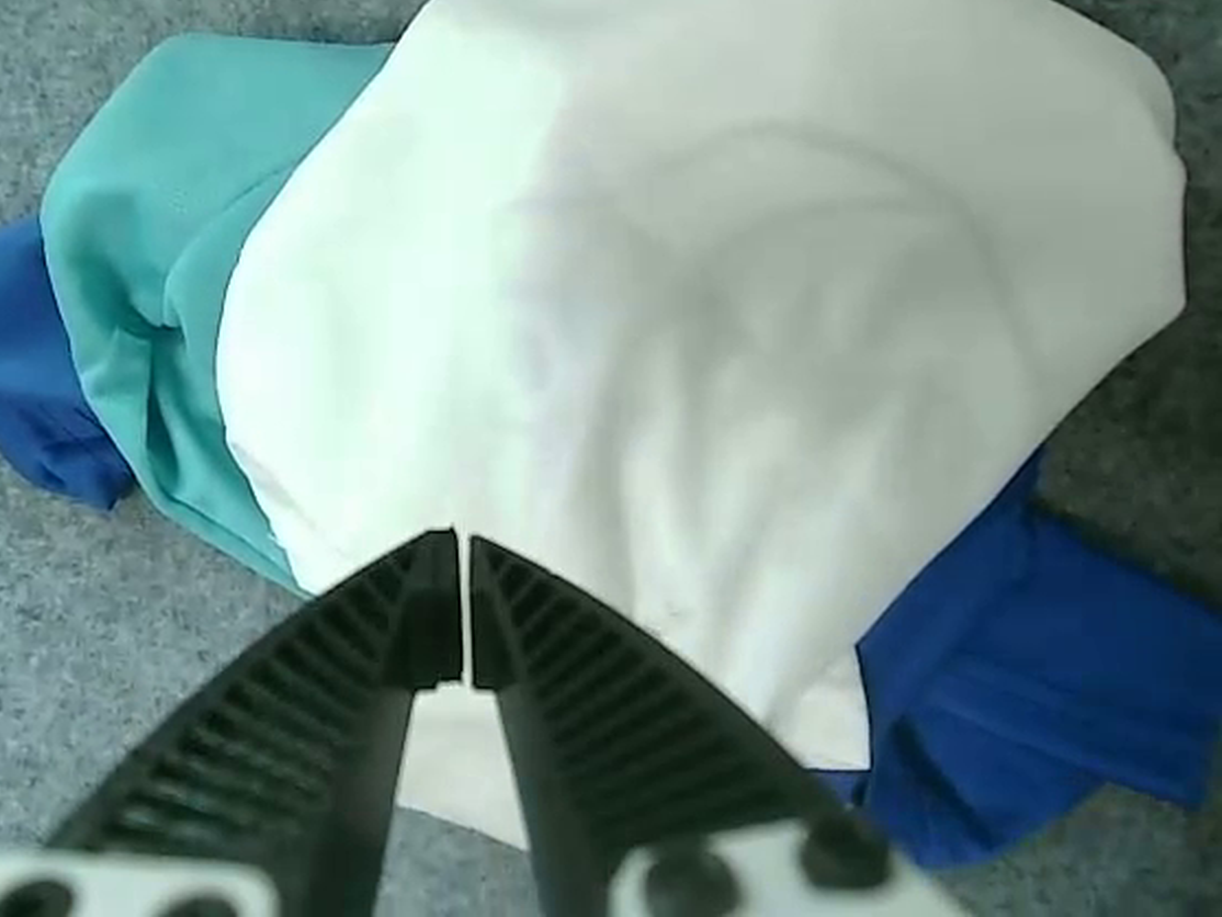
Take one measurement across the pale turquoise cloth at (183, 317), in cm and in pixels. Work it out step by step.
True span ≈ 11.7 cm
Endpoints: (152, 502), (231, 37)
Span in pixels = sqrt((231 - 152)^2 + (502 - 37)^2) = 472 px
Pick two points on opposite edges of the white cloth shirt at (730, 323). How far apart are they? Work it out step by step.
True span ≈ 16.0 cm
Endpoints: (376, 80), (987, 500)
Span in pixels = sqrt((987 - 376)^2 + (500 - 80)^2) = 741 px
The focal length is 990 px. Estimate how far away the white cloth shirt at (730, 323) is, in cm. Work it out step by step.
Distance from the camera = focal length * true span / span in pixels = 990 * 16.0 / 741 = 21.4 cm
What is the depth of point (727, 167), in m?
0.195
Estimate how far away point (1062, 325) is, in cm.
20.5
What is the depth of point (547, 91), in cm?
19.1
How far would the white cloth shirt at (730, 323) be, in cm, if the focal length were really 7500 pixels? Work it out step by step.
Distance from the camera = focal length * true span / span in pixels = 7500 * 16.0 / 741 = 161.9 cm
